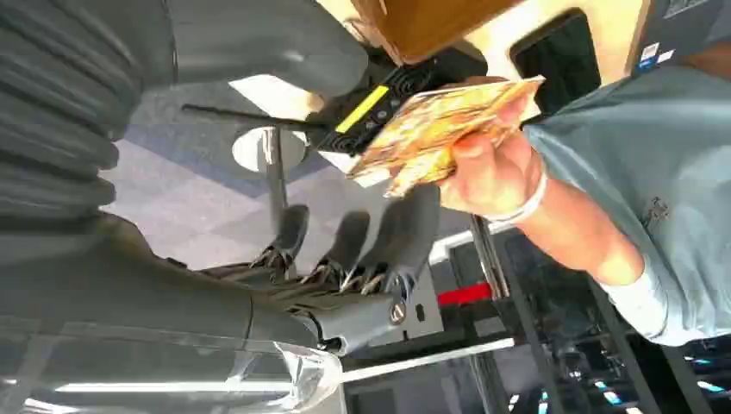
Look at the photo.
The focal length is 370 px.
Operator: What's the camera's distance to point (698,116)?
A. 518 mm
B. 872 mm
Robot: A
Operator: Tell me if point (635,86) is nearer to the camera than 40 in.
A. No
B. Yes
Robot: B
